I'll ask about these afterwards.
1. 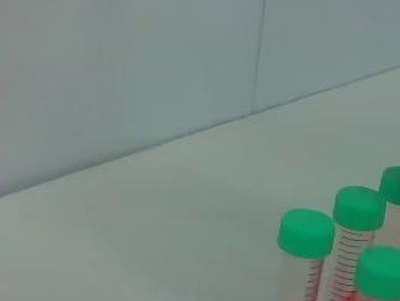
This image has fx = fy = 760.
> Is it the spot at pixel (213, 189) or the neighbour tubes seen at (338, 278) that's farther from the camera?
the spot at pixel (213, 189)
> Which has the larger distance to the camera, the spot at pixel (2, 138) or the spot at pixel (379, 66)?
the spot at pixel (379, 66)
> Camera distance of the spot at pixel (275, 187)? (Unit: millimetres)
587 millimeters
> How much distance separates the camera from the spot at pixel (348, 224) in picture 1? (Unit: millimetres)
300 millimeters
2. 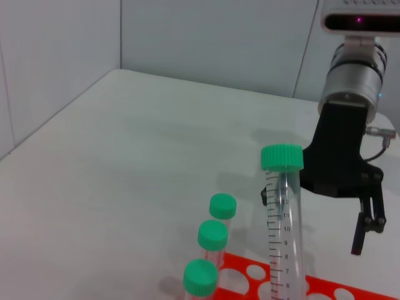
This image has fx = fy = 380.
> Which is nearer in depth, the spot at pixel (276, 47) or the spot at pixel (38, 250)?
the spot at pixel (38, 250)
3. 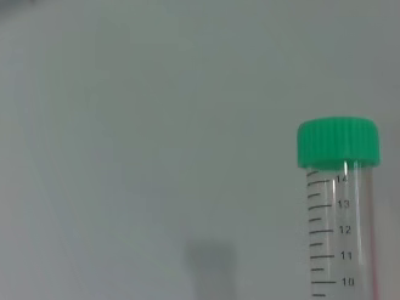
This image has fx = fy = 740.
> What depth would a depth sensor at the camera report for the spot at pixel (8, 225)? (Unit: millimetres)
310 millimeters
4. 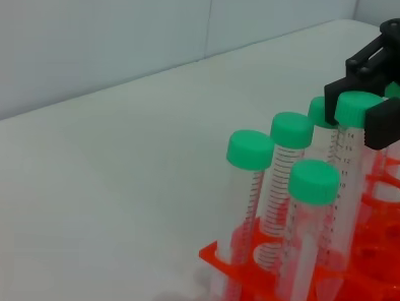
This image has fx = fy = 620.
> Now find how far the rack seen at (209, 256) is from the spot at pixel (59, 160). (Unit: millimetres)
216 millimeters
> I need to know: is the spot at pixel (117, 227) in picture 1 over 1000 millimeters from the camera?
no
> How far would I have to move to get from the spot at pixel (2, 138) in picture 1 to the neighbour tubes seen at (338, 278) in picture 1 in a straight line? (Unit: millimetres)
290 millimeters
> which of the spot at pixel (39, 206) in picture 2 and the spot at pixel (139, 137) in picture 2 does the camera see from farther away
the spot at pixel (139, 137) in picture 2
